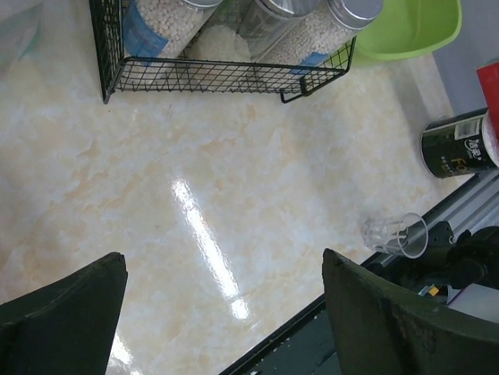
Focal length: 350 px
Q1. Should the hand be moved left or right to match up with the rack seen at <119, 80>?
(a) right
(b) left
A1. (b) left

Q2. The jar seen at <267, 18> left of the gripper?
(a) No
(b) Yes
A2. (a) No

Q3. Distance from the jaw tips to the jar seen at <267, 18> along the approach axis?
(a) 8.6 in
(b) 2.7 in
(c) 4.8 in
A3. (a) 8.6 in

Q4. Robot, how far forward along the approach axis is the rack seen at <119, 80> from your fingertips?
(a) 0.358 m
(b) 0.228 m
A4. (b) 0.228 m

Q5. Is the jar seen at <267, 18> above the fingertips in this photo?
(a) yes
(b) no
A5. (a) yes

